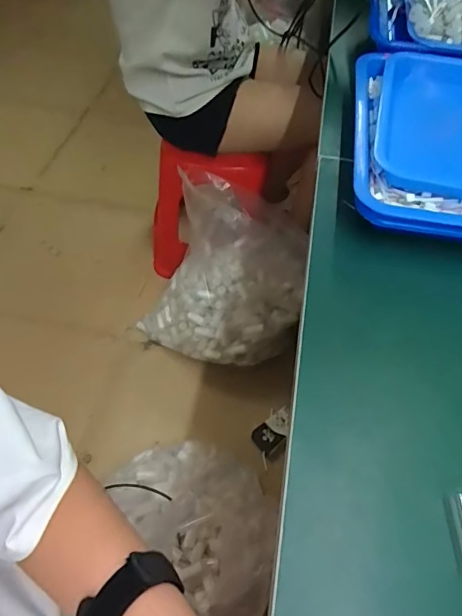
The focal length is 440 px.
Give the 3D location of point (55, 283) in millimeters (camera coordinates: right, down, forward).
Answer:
(-551, -76, 1409)

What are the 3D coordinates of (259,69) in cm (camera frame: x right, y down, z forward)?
(6.8, -57.5, 107.5)

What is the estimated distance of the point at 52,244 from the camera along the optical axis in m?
1.49

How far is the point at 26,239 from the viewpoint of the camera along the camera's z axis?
1500mm

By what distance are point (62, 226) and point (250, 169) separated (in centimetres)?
75.3

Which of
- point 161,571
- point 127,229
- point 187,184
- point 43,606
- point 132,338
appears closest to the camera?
point 161,571

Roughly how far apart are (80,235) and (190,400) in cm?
72.2

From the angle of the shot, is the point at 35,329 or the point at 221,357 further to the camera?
the point at 35,329

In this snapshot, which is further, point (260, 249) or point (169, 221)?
point (169, 221)

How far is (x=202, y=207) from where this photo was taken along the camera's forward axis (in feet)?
3.50

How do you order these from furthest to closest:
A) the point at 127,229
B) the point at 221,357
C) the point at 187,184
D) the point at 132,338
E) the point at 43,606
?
the point at 127,229 > the point at 132,338 > the point at 221,357 > the point at 187,184 > the point at 43,606

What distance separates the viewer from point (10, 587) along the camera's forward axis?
36.4 cm

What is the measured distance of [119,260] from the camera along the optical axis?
1502 mm

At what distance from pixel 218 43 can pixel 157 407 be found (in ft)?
2.79

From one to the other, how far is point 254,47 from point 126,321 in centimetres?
78.1

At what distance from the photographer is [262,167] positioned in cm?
106.9

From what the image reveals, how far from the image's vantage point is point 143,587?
247 millimetres

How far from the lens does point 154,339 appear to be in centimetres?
121.2

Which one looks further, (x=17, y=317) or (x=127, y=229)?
(x=127, y=229)

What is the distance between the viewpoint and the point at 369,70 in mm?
597

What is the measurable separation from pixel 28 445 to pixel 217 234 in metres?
0.92

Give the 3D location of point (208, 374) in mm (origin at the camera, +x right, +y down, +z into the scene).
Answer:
(-58, 174, 1163)

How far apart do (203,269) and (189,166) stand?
25.3 centimetres
